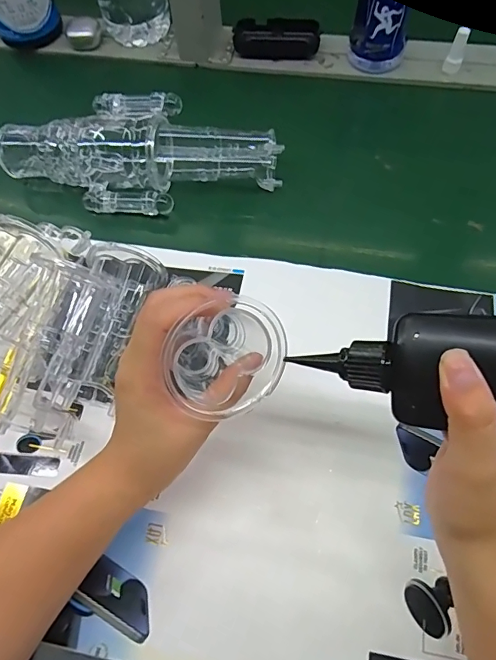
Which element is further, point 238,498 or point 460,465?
point 238,498

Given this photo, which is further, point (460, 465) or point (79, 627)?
point (79, 627)

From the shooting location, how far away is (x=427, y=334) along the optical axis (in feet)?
0.70

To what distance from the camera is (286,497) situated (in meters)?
0.34

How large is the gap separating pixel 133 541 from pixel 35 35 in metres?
0.65

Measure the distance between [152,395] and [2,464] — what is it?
20.0cm

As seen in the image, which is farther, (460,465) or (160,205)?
(160,205)

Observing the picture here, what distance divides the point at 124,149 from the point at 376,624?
0.47 metres

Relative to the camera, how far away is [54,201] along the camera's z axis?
54.1 cm

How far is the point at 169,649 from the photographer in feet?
1.02

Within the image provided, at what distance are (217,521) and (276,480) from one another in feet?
0.18

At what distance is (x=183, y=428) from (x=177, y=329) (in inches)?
2.50

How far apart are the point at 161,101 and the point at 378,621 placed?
51.1 centimetres

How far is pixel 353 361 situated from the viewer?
0.23 metres

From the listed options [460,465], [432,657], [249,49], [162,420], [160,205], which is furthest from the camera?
[249,49]

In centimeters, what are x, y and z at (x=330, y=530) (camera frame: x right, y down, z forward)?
(6.1, 14.8, 33.8)

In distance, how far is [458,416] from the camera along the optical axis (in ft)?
0.64

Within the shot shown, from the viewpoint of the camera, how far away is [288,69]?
1.941 ft

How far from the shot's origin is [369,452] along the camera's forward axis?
0.36 metres

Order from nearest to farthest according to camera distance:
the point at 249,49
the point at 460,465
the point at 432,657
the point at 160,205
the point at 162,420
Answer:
the point at 460,465
the point at 162,420
the point at 432,657
the point at 160,205
the point at 249,49

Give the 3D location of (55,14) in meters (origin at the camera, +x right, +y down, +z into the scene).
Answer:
(-0.257, -0.422, 0.609)

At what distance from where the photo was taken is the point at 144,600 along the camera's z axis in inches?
12.81

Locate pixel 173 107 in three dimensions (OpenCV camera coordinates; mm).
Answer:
(-79, -236, 483)
